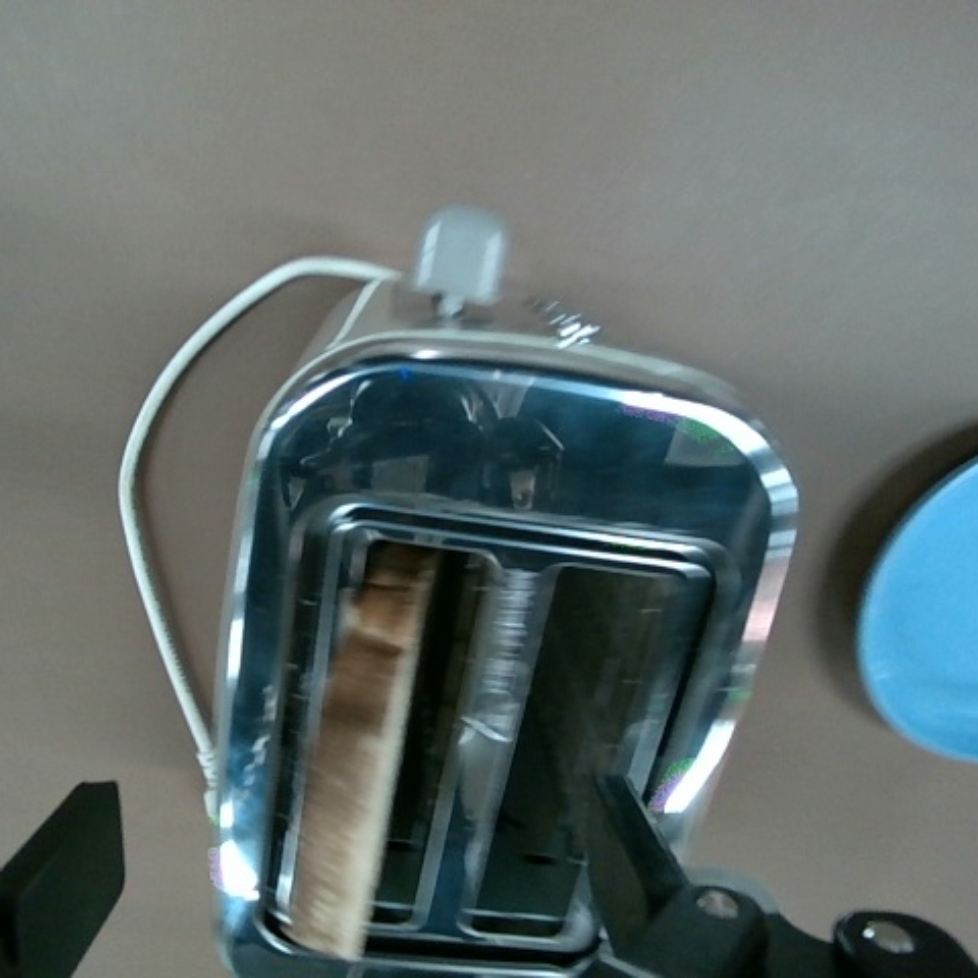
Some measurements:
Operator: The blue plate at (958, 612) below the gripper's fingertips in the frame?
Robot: no
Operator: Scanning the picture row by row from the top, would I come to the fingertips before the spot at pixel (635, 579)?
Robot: no
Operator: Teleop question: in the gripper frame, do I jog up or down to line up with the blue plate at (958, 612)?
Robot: down
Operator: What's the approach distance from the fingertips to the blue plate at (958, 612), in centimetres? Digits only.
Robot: 26.3
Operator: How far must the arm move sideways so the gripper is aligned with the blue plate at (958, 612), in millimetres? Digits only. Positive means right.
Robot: +310
